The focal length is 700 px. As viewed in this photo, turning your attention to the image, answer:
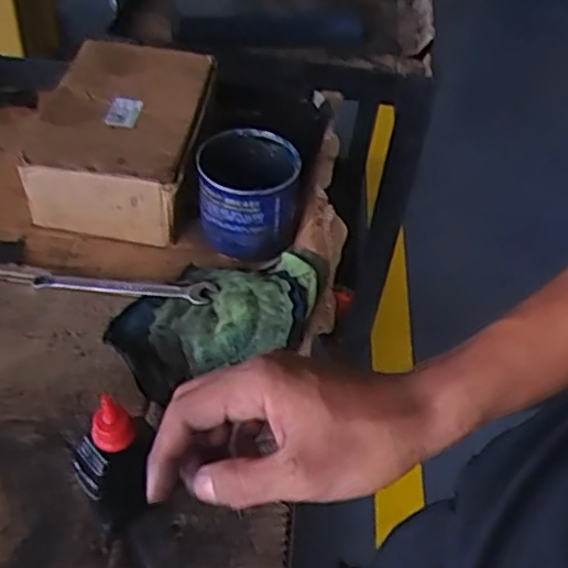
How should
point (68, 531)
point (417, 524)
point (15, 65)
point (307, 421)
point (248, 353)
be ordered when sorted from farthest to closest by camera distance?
point (15, 65)
point (248, 353)
point (68, 531)
point (417, 524)
point (307, 421)

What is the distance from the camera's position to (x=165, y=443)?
1.193ft

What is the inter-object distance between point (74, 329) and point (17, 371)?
0.208ft

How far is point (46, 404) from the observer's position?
0.58 m

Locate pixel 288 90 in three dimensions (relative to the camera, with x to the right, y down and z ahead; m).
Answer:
(0.006, -0.239, 0.877)

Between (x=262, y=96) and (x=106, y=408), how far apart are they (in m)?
0.55

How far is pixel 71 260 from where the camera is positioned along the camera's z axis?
70.8 centimetres

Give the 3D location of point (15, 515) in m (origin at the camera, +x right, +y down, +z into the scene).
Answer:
(-0.197, 0.171, 0.518)

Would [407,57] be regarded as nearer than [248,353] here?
No

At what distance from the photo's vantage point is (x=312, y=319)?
62.1 cm

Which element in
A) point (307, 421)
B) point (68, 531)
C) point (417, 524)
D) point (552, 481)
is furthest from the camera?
point (68, 531)

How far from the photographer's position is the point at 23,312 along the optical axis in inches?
25.60

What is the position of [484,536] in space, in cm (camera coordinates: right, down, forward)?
(9.3, 11.7, 32.0)

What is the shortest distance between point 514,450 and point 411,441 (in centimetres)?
5.3

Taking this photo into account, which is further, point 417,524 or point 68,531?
point 68,531

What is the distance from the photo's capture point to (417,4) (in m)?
1.20

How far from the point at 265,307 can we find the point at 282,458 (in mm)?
283

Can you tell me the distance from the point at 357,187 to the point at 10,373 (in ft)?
2.11

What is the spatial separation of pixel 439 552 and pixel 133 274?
17.50 inches

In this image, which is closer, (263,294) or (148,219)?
(263,294)

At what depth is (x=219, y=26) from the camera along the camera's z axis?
102.6cm

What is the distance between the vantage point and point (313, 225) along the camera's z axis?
0.70 metres

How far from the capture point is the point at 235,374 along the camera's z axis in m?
0.36
